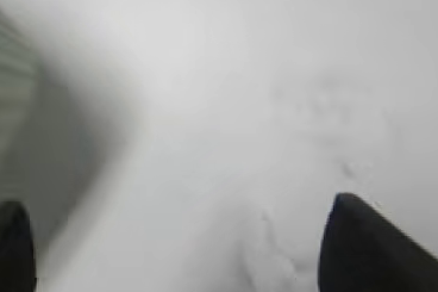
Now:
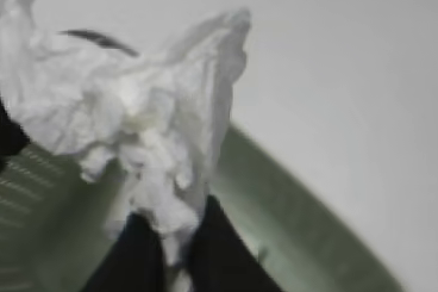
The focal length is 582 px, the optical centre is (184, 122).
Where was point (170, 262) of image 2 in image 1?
moved
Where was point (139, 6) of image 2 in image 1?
out of view
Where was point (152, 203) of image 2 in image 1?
moved
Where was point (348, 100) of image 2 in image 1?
out of view
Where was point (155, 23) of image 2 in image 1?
out of view
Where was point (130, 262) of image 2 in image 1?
on the gripper
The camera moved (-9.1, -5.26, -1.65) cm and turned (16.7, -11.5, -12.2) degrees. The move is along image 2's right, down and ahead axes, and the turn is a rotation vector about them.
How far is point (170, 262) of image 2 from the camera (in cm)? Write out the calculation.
In image 1: it moved, so can't triangulate
Depth ≈ 10.3 cm
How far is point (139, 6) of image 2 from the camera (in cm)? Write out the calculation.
In image 1: out of view, so can't triangulate
Depth ≈ 42.9 cm
